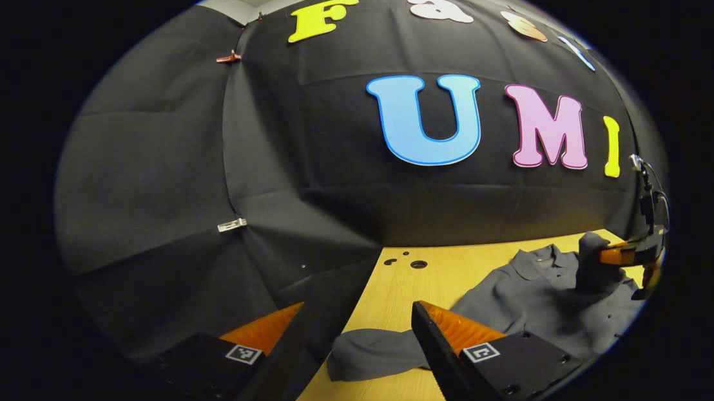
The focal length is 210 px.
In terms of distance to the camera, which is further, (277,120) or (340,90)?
(277,120)

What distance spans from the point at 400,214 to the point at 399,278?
0.775 ft

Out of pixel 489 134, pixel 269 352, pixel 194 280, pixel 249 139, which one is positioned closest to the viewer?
pixel 269 352

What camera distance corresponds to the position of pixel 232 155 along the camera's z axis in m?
0.579

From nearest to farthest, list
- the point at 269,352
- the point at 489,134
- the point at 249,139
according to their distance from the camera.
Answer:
1. the point at 269,352
2. the point at 489,134
3. the point at 249,139

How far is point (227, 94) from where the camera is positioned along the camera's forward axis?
54.9 cm

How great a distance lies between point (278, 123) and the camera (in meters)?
0.627

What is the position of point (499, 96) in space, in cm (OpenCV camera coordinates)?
(43.2, -37.3, 44.5)

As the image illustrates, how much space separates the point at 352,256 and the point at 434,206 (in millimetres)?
361

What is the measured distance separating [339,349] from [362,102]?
2.289ft

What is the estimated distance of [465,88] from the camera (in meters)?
0.468

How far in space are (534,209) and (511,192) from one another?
0.138 m

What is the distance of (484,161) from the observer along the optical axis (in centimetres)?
53.0

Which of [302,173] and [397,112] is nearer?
[397,112]

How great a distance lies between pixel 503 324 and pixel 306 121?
0.807m

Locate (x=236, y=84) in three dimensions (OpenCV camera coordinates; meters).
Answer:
(-0.452, -0.505, 0.560)

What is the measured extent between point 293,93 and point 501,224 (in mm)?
871

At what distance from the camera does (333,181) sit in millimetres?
660

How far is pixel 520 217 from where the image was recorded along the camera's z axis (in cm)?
56.0

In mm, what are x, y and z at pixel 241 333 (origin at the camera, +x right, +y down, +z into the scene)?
(-66, 84, 79)

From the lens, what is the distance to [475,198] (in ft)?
1.904

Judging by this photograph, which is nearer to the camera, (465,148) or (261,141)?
(465,148)

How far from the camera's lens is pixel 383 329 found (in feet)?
1.114
